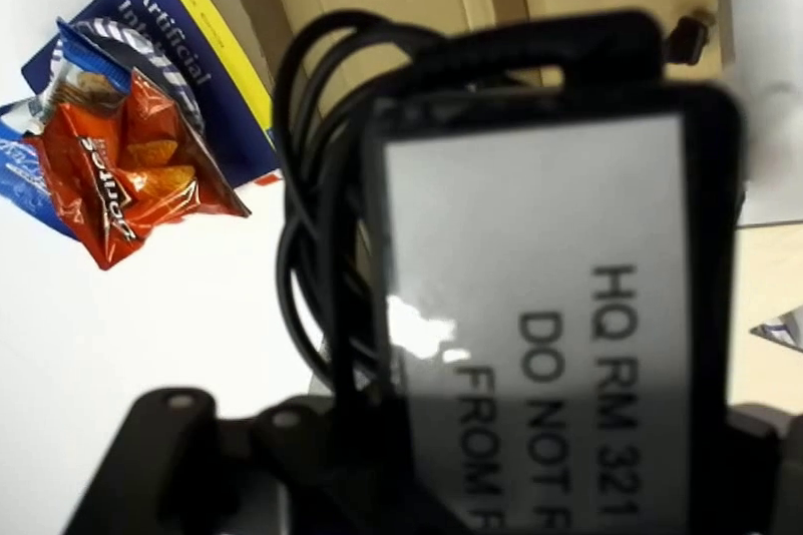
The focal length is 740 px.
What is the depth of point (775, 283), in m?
0.427
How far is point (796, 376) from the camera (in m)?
0.469
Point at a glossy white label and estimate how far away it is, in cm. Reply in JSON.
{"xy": [539, 345], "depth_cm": 10.9}
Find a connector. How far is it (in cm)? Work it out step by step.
Pixel: (686, 41)
Opposite edges: (675, 65), (702, 10)
Apparent size = √((702 − 675)² + (65 − 10)²) = 61 px
True size ≈ 3.2 cm
Depth = focal length × true size ÷ apparent size = 740 × 3.2 ÷ 61 = 38.8 cm
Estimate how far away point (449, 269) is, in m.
0.108
